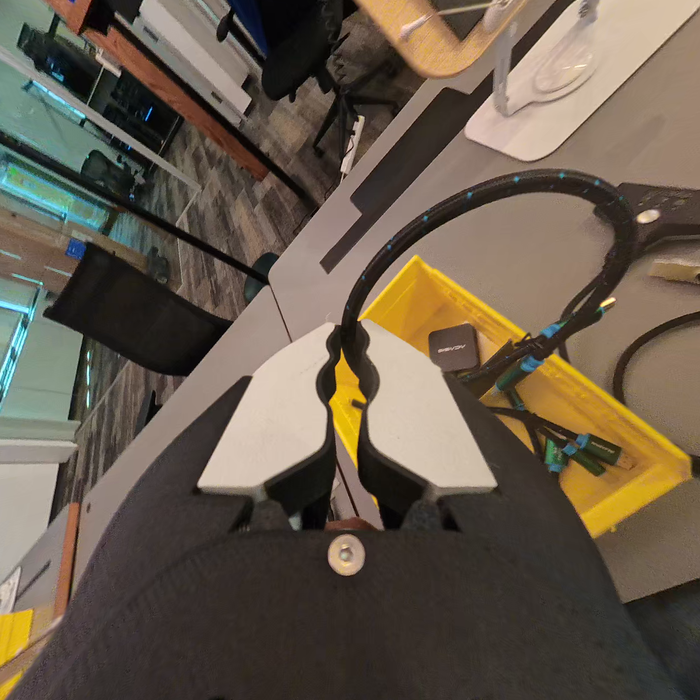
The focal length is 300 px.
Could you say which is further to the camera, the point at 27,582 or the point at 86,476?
the point at 86,476

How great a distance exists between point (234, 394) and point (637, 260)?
40.8 centimetres

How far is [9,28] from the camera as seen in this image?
3.73 m

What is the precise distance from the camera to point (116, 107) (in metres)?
4.84

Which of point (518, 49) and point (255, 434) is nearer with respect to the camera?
point (255, 434)

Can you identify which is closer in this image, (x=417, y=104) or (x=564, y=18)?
(x=564, y=18)

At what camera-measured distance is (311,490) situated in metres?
0.07

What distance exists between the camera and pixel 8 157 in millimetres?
3882

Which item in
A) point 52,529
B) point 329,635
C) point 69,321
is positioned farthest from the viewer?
point 52,529

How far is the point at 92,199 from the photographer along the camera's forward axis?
4.54 m

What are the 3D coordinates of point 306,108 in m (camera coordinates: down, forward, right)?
(-2.005, 2.446, -0.362)

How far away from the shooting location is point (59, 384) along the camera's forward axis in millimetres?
4345

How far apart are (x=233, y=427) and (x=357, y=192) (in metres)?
0.65

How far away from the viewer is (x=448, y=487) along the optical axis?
0.06 meters

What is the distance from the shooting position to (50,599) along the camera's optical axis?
3.328 feet

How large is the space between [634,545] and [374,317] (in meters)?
0.32

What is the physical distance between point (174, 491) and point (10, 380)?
5.94m

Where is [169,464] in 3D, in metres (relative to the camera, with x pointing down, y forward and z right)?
(0.026, 0.068, -0.041)

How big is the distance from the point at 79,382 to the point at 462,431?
6274mm

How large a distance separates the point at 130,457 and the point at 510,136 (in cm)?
131.8

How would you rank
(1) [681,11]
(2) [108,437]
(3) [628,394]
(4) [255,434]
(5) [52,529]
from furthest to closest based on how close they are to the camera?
(2) [108,437] > (5) [52,529] > (1) [681,11] > (3) [628,394] > (4) [255,434]

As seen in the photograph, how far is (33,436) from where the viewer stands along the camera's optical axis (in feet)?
12.31

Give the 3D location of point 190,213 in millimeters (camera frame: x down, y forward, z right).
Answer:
(-1673, 3616, -1956)
